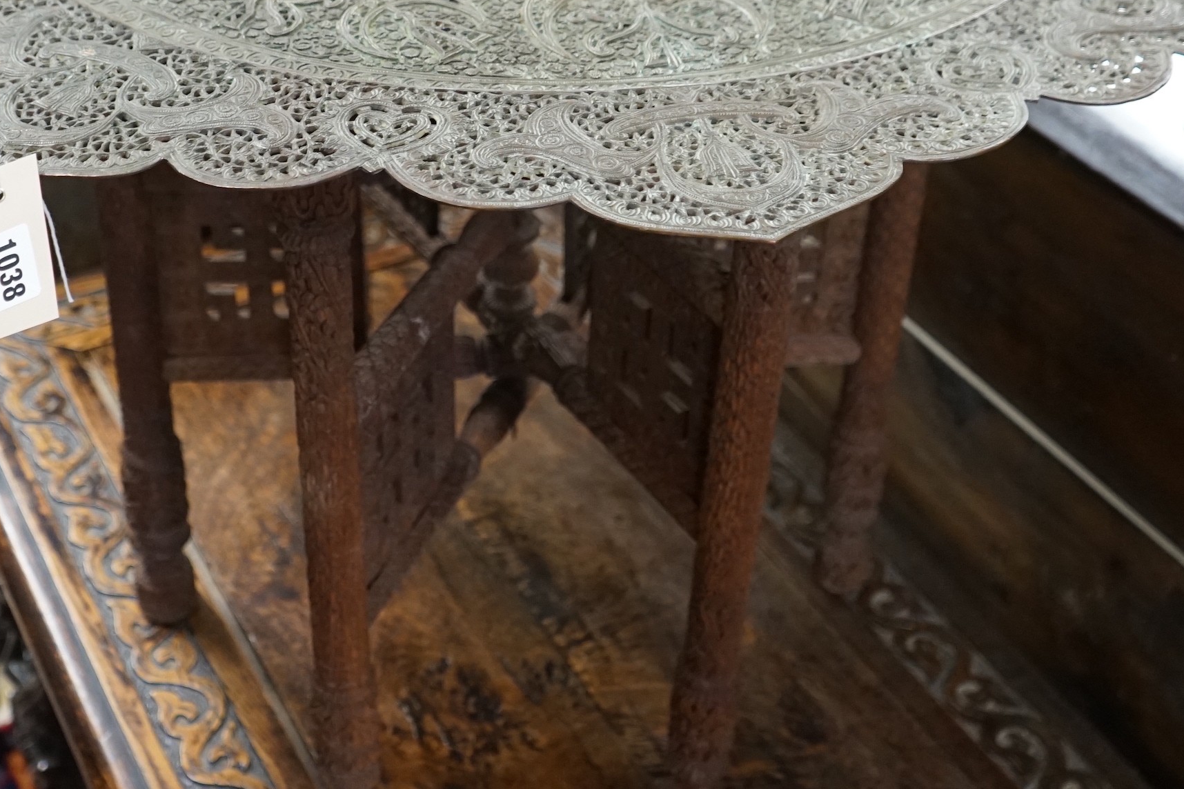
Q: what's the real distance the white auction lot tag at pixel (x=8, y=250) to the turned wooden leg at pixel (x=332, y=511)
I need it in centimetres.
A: 21.3 cm
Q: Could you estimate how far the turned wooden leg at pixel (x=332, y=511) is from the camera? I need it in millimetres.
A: About 1164 mm from the camera.
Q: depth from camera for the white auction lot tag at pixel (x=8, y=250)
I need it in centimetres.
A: Approximately 103.4 cm.
